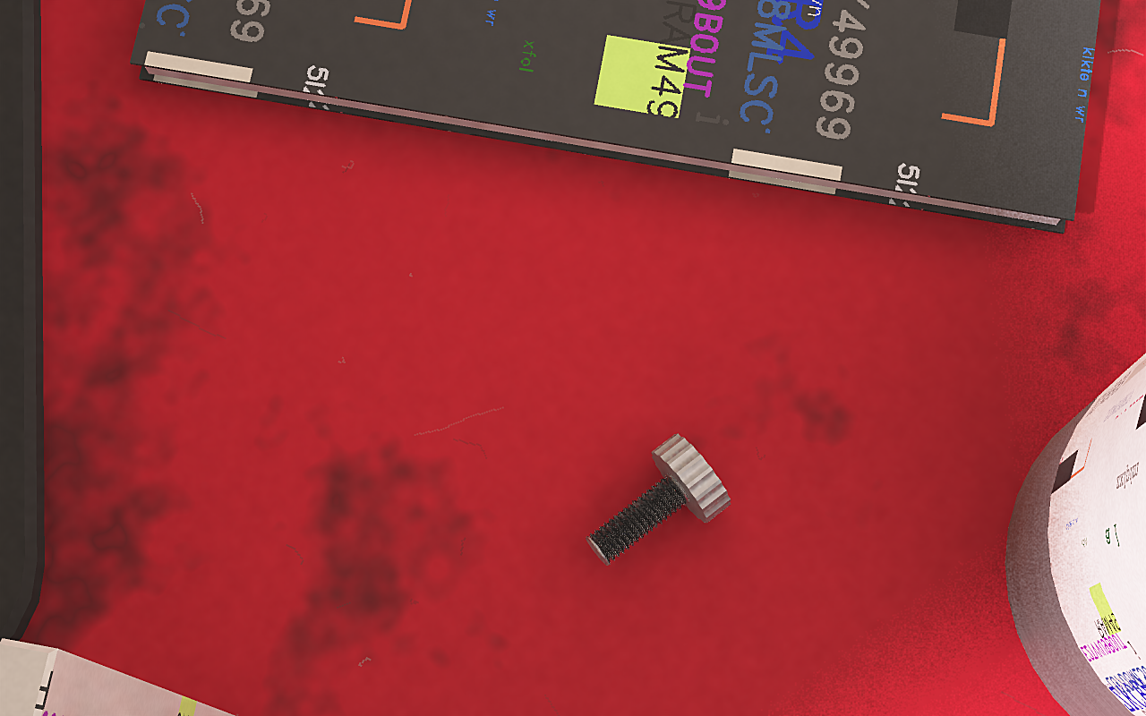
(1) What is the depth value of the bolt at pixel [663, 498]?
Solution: Around 0.405 metres.
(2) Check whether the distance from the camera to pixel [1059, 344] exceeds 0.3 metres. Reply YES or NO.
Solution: YES.
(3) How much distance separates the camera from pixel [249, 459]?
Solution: Around 0.421 metres.
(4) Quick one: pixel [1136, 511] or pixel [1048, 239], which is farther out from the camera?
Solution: Pixel [1048, 239].
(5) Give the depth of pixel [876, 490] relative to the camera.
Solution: Around 0.418 metres.
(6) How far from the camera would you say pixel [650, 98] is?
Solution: Around 0.430 metres.
